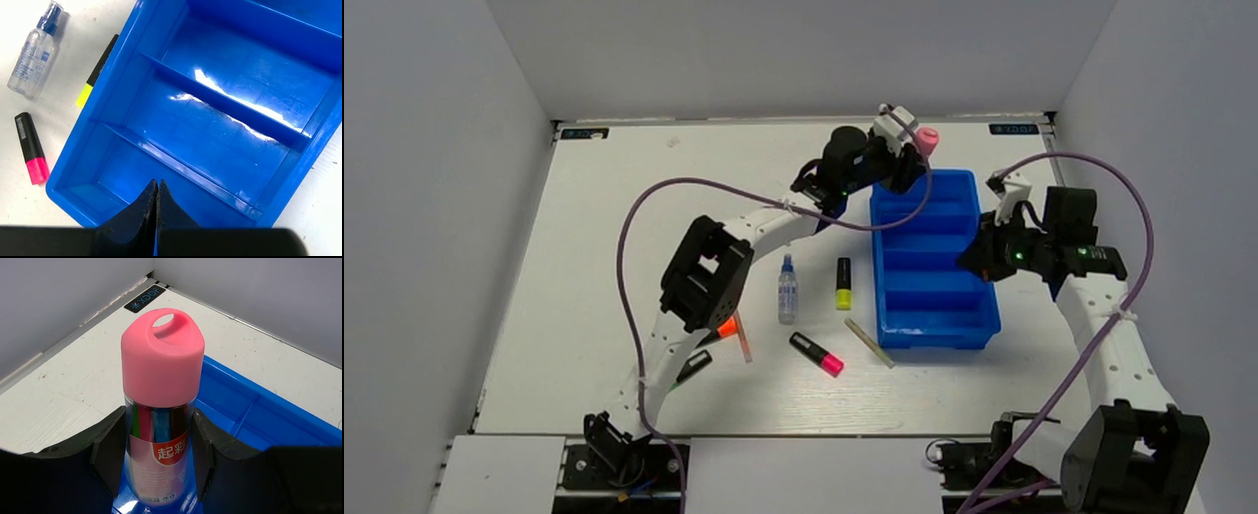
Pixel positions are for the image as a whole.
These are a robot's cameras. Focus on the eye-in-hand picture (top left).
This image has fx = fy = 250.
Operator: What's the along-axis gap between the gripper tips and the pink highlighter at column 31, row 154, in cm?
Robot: Close to 14.2cm.
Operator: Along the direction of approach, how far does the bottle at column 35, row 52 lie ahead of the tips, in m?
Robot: Still 0.243m.
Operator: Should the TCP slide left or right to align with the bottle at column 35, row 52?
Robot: Left for the bottle at column 35, row 52.
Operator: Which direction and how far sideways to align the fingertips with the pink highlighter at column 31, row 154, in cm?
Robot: 18.8cm to the left or so.
